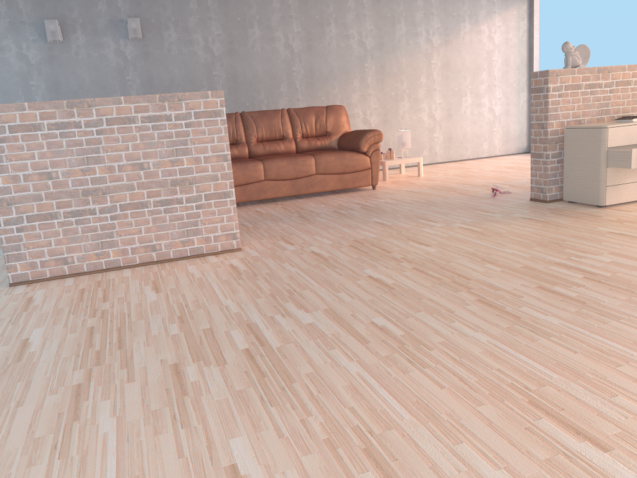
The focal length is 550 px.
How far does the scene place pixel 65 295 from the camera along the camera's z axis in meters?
3.03

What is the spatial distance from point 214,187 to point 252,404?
2.14 meters

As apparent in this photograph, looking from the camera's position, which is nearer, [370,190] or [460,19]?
[370,190]

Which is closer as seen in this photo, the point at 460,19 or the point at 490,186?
the point at 490,186

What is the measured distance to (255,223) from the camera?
4.71 metres

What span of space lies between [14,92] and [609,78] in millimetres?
6128

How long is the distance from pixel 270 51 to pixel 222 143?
403 centimetres

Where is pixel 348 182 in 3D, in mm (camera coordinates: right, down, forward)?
(327, -611, 5983)

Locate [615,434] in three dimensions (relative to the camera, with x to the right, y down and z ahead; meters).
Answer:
(0.76, 0.50, 1.41)

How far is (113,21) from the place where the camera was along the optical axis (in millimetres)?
6499

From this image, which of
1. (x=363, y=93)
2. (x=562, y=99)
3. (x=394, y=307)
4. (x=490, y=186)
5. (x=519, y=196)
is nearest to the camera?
(x=394, y=307)

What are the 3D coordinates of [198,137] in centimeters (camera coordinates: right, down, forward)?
(-76, -65, 352)

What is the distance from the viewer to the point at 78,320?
261 cm

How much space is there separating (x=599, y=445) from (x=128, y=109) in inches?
118

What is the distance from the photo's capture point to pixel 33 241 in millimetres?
3305

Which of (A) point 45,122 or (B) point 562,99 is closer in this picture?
(A) point 45,122

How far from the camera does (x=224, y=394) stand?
1.78 m

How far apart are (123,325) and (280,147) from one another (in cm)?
404

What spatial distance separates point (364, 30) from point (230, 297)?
229 inches

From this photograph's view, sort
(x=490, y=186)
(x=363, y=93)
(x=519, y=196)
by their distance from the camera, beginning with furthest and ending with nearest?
(x=363, y=93), (x=490, y=186), (x=519, y=196)

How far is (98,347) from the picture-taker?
2256mm

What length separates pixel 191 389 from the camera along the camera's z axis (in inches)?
72.0

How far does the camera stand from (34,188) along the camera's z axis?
10.7ft
